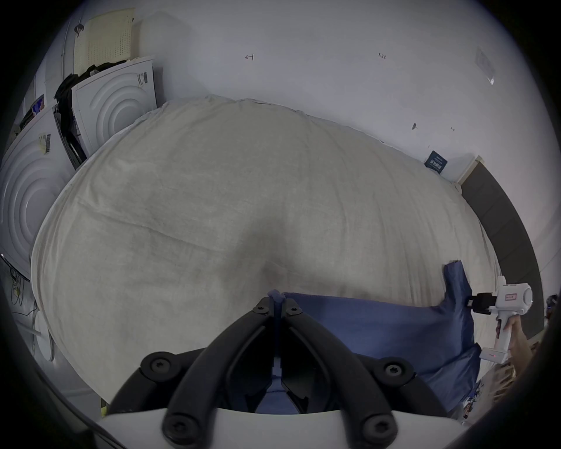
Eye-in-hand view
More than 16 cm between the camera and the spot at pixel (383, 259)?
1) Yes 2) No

1

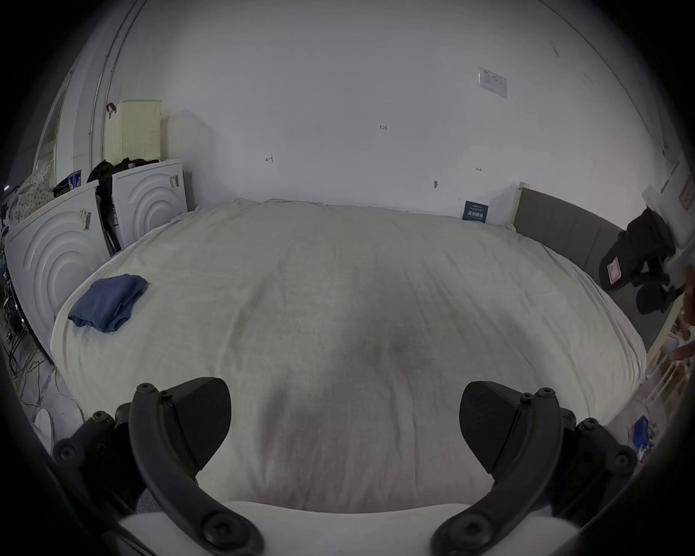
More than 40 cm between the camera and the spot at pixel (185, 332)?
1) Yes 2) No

2

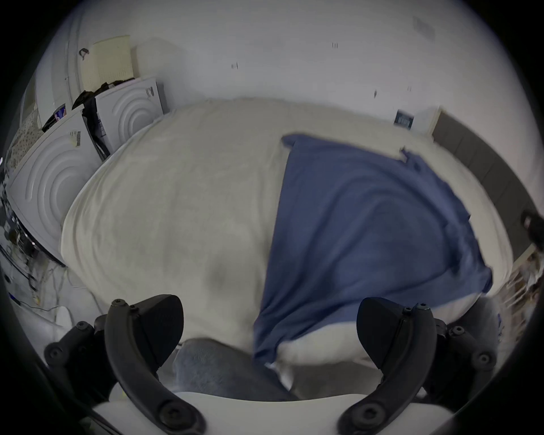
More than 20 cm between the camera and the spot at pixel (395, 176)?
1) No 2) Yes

2

